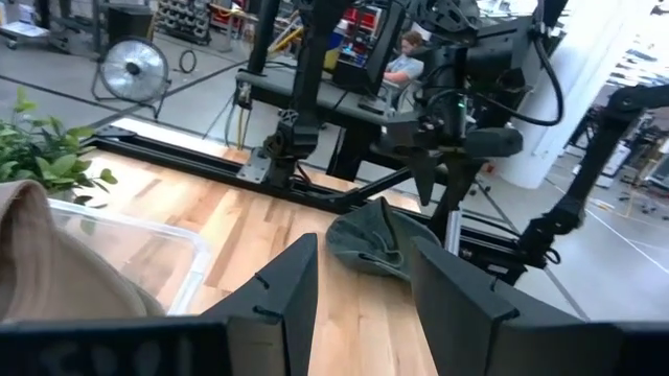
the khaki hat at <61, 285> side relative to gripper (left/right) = left
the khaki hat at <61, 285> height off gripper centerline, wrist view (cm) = down 11.2
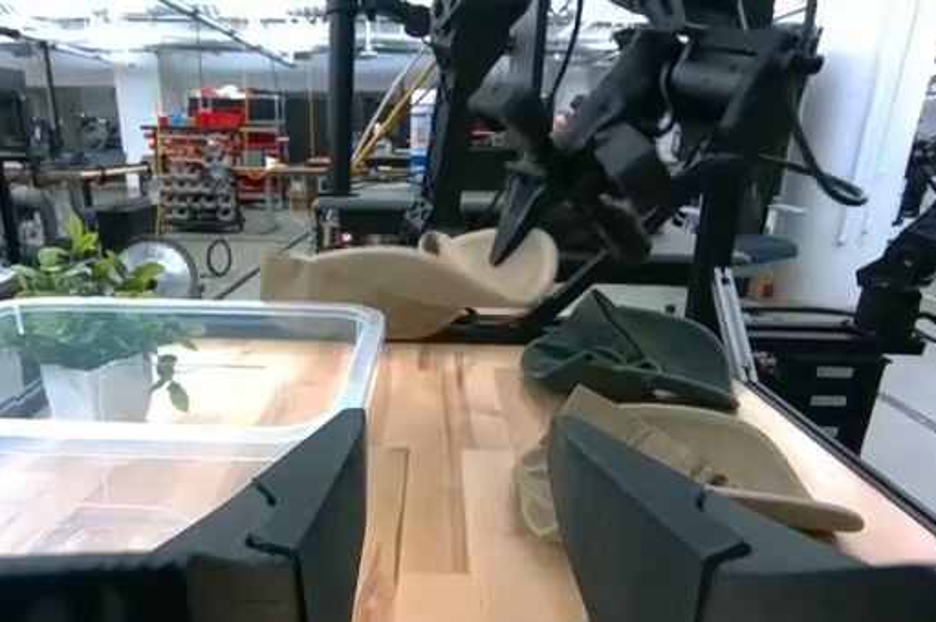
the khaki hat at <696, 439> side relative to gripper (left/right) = right
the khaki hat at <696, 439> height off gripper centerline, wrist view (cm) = down 16.0
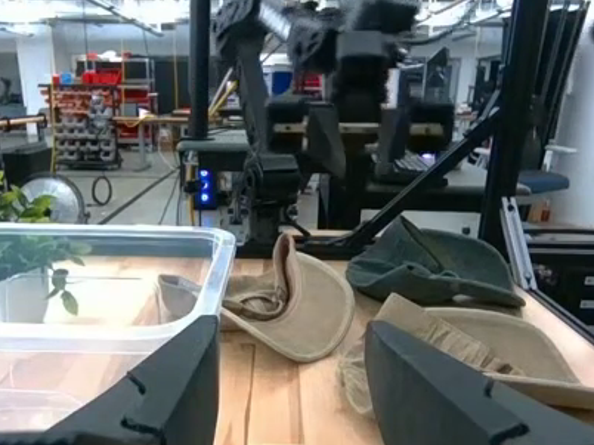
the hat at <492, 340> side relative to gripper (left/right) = right
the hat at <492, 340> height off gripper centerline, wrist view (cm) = down 15.7
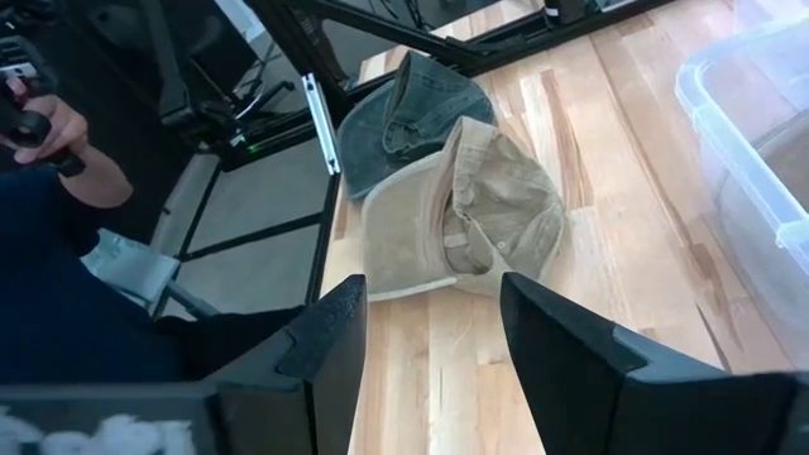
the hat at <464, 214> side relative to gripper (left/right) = right
